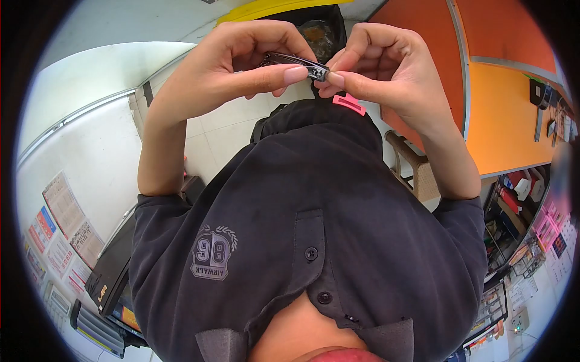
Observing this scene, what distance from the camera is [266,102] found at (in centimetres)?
121.8

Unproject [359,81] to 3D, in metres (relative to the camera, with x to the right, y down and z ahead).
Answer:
(0.037, -0.064, 0.101)

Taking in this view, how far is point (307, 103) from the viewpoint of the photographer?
1.132 ft

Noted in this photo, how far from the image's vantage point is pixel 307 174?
7.88 inches

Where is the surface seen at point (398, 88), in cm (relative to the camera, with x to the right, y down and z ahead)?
(6.4, -6.2, 10.0)

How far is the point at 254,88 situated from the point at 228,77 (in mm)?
19

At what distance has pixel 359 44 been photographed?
0.097 meters

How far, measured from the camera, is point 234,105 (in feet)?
3.984

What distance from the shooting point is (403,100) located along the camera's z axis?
0.101 metres

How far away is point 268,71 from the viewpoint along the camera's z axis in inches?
3.74

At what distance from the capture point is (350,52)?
0.333ft

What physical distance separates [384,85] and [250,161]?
17.4 centimetres

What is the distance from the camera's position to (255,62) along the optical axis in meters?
0.123

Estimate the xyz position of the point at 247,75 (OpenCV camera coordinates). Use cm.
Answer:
(-3.2, -6.3, 9.4)
